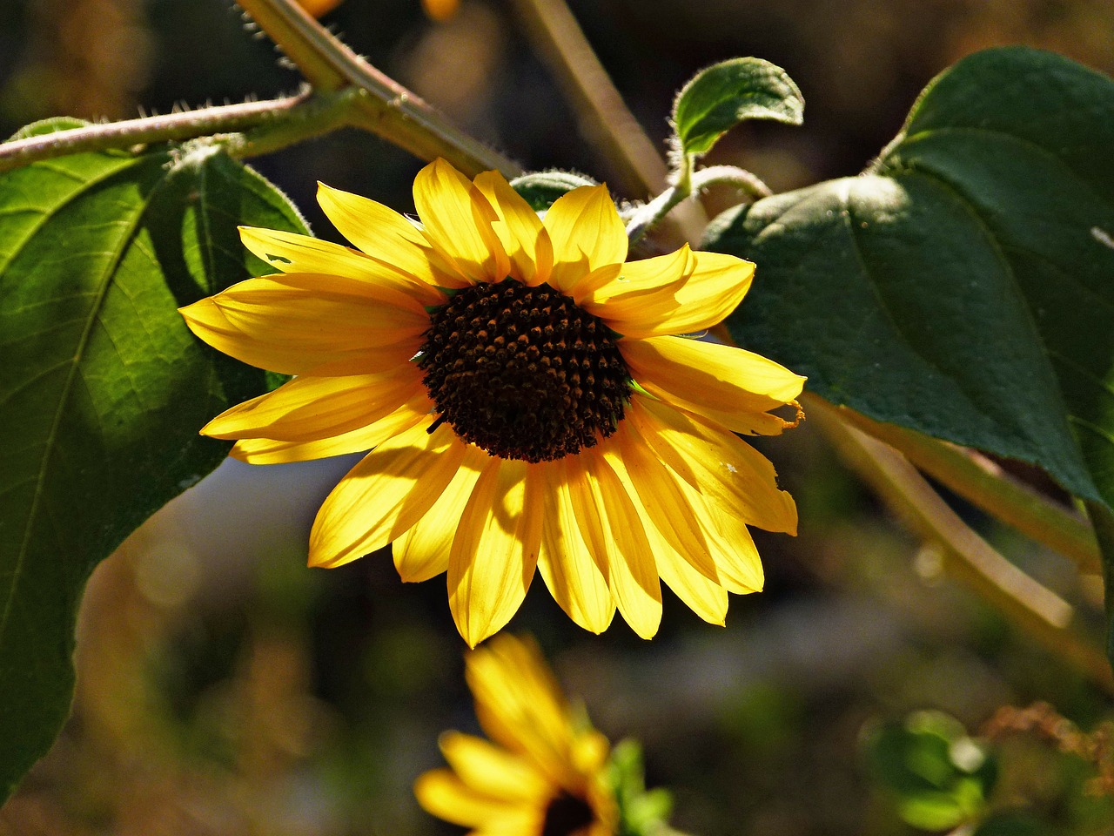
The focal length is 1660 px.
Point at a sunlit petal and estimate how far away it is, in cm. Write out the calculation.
Position in the image: (385, 495)
Edge pixels: (310, 561), (452, 434)
Size in the image = √((452 - 310)² + (561 - 434)²) = 191 px
True size ≈ 2.8 cm
Distance from the camera = focal length · true size / size in the image = 1660 · 2.8 / 191 = 24.3 cm
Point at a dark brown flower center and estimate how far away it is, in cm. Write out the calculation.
Position in the image: (522, 370)
Edge pixels: (426, 333), (620, 410)
Size in the image = √((620 - 426)² + (410 - 333)²) = 209 px
True size ≈ 3.1 cm
Distance from the camera = focal length · true size / size in the image = 1660 · 3.1 / 209 = 24.6 cm
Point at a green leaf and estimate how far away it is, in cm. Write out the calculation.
Position in the image: (733, 102)
Edge pixels: (673, 120), (795, 84)
Size in the image = √((795 - 673)² + (120 - 84)²) = 127 px
True size ≈ 1.8 cm
Distance from the camera = focal length · true size / size in the image = 1660 · 1.8 / 127 = 23.5 cm
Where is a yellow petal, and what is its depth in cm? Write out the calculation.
Position in the image: (307, 326)
Edge pixels: (181, 313), (421, 334)
Size in the image = √((421 - 181)² + (334 - 313)²) = 241 px
True size ≈ 3.4 cm
Distance from the camera = focal length · true size / size in the image = 1660 · 3.4 / 241 = 23.4 cm
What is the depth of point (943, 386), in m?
0.225
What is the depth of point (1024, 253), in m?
0.238
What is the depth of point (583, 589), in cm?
24.7
